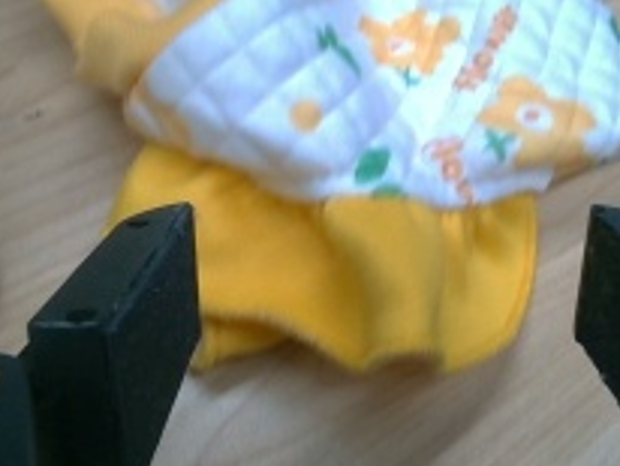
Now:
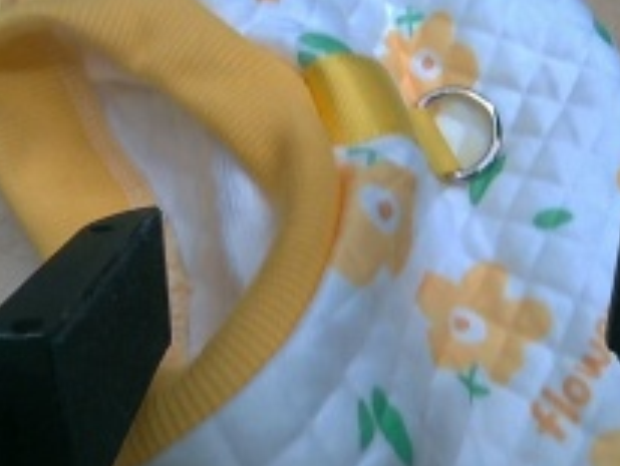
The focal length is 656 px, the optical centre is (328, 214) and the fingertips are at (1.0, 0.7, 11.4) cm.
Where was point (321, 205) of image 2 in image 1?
out of view
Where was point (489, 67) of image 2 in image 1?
out of view
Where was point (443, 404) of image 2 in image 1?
[385, 79]
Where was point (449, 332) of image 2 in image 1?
[387, 51]
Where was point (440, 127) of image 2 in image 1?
out of view
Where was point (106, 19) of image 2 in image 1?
out of view
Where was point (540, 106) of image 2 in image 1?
out of view
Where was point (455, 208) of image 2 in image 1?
out of view
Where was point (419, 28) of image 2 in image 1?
out of view
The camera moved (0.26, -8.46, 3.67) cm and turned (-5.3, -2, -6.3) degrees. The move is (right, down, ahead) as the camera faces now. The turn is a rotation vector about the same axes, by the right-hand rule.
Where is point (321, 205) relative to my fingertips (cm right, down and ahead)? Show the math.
Match in image 1: out of view, so can't triangulate
Estimated depth ~ 11.2 cm
Right of the camera = (x - centre x) * depth / focal length = (321 - 328) * 11.2 / 656 = -0.1 cm
Down from the camera = (y - centre y) * depth / focal length = (205 - 214) * 11.2 / 656 = -0.2 cm
Offset = (right, down, depth) - fingertips = (-0.1, -0.2, 11.2) - (1.0, 0.7, 11.4) = (-1.1, -0.9, -0.2) cm
Would closing now pinch that exact spot? yes
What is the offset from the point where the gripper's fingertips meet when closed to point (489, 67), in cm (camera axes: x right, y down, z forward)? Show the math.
Match in image 1: out of view, so can't triangulate
Estimated depth ~ 16.4 cm
Right of the camera = (x - centre x) * depth / focal length = (489 - 328) * 16.4 / 656 = 4.0 cm
Down from the camera = (y - centre y) * depth / focal length = (67 - 214) * 16.4 / 656 = -3.7 cm
Offset = (right, down, depth) - fingertips = (4.0, -3.7, 16.4) - (1.0, 0.7, 11.4) = (3.0, -4.4, 5.0) cm
Would closing now pinch that exact spot? no
